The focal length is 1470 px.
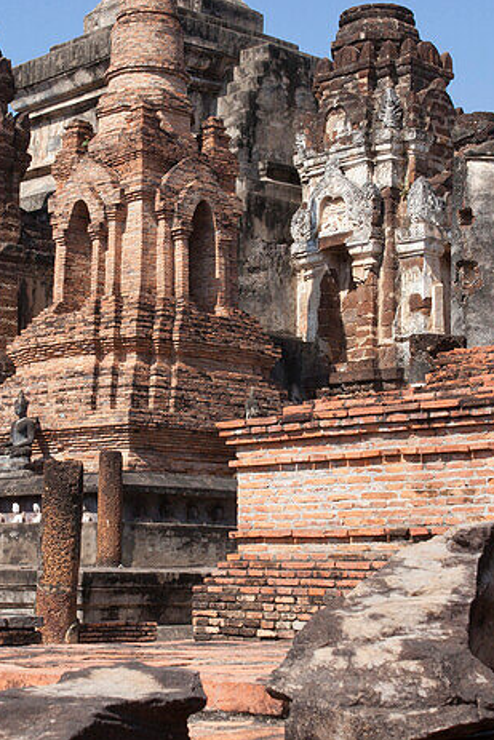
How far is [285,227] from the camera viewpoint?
2494 centimetres

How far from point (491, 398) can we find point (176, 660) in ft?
9.00

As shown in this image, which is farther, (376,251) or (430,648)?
(376,251)

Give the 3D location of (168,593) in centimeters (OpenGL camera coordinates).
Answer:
(-61, -173, -1134)

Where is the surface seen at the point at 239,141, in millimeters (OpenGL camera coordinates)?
(-136, 3795, -24347)

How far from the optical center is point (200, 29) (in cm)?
2501

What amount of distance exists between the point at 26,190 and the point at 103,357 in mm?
11135

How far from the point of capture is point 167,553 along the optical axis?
13.8m

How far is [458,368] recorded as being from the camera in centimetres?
1039

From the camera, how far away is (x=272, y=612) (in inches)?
350

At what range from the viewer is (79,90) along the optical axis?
25419 millimetres

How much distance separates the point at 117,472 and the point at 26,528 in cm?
134

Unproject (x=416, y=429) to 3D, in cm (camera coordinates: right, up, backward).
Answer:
(100, -35, -870)

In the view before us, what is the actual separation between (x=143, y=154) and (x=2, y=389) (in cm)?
326

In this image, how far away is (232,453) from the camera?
15.8 meters

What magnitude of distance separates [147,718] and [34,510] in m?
11.1

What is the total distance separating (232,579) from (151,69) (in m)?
10.5

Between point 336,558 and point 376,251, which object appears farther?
point 376,251

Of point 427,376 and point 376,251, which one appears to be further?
point 376,251

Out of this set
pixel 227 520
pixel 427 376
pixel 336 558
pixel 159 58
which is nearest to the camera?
pixel 336 558

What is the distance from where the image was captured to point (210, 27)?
25108 millimetres

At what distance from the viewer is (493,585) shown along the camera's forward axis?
4448 mm

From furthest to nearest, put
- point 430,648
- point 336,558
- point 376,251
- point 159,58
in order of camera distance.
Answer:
point 376,251, point 159,58, point 336,558, point 430,648
